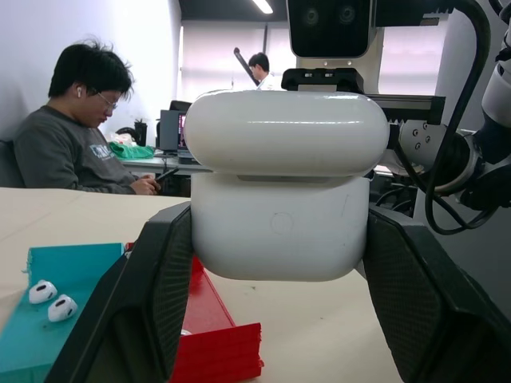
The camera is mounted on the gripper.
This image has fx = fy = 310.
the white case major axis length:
5 centimetres
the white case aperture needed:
3 centimetres
